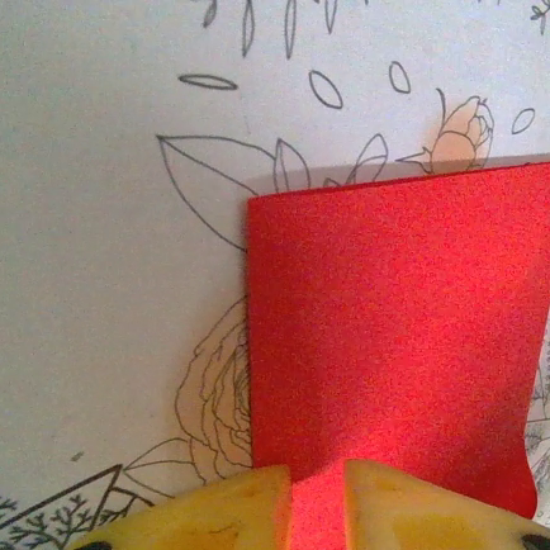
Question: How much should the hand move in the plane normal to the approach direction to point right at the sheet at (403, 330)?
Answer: 0.018 meters right, 0.024 meters up

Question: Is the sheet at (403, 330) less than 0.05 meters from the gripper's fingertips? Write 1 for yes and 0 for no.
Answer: 1

